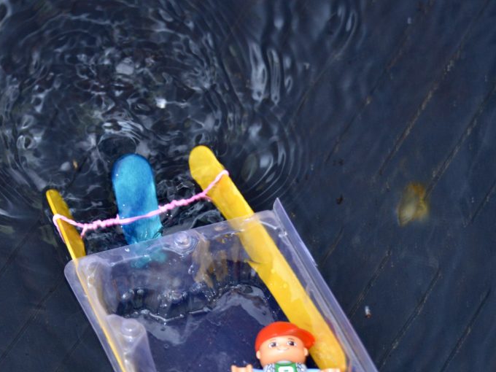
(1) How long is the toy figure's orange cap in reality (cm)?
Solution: 2.7cm
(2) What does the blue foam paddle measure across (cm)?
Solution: 2.0cm
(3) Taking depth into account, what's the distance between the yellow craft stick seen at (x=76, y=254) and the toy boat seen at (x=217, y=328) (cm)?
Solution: 8.1cm
